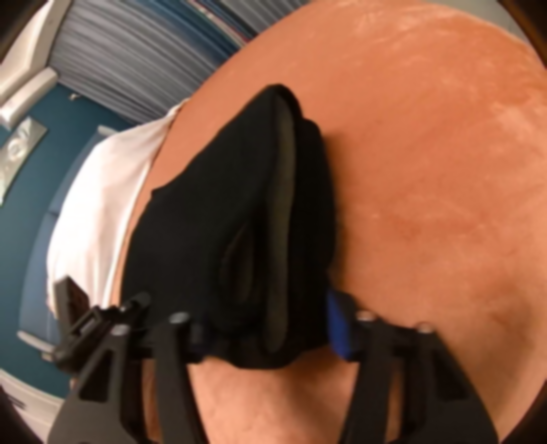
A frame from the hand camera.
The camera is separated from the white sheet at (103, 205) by 71.5 cm.
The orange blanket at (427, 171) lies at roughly 9.9 cm from the camera.
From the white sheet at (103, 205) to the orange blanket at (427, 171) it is 104.6 cm.
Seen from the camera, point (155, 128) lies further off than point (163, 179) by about 52.9 cm.
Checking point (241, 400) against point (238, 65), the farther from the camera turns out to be point (238, 65).
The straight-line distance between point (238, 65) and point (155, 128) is 73.0 cm.
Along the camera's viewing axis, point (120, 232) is 72.4 cm out.
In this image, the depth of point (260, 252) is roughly 11.6 cm.
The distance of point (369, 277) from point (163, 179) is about 59.0 cm.
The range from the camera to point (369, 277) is 10.3 cm.
